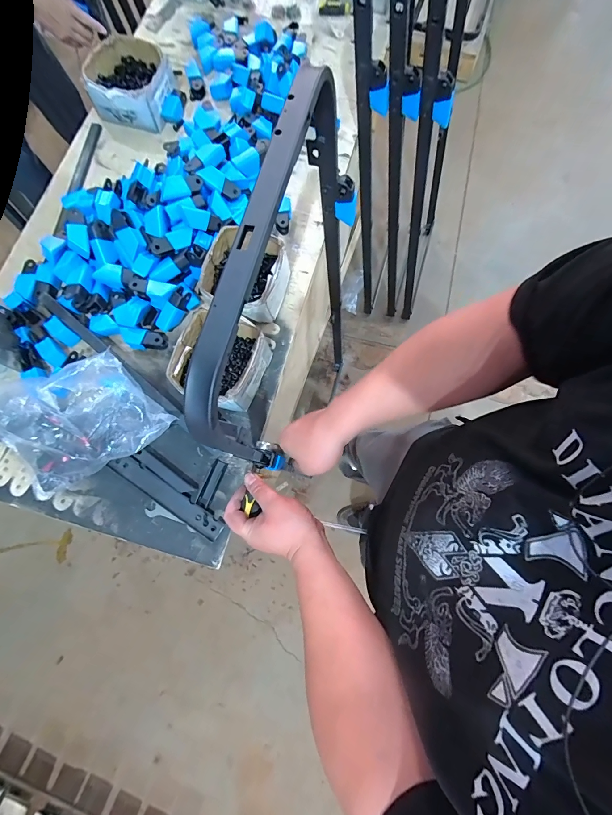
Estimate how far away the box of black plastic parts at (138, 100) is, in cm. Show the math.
Edges: (132, 36), (132, 129)
True size ≈ 21.5 cm
Apparent size = 129 - 36 = 93 px
Focal length ≈ 330 px
Distance = focal length · true size / apparent size = 330 · 21.5 / 93 = 76.3 cm
